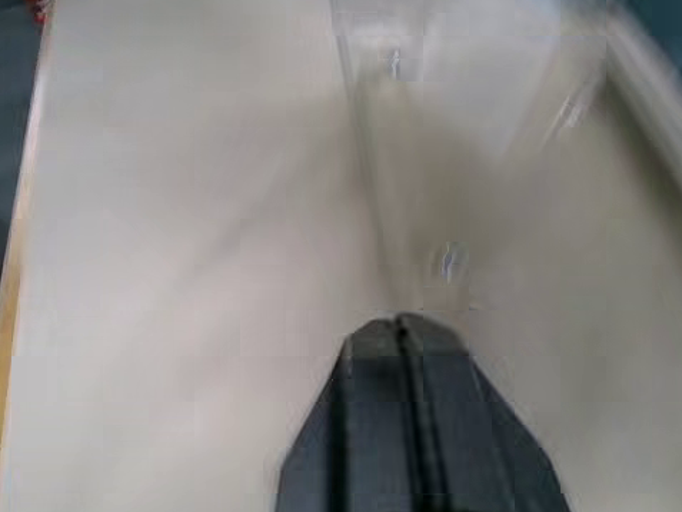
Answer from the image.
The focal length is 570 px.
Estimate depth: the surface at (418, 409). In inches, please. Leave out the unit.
2.6
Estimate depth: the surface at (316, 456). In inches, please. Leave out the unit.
2.5
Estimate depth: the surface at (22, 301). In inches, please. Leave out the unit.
7.0
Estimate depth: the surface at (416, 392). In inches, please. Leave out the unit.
2.7
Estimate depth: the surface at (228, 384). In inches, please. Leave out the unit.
6.7
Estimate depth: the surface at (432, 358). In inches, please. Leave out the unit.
2.8
